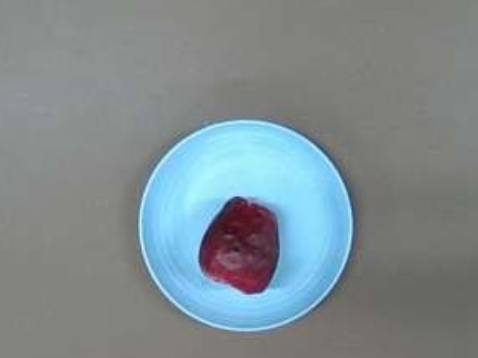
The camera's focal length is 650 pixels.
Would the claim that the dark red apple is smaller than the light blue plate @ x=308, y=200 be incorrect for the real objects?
no
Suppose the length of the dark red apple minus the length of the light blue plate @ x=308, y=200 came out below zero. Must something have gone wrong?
no
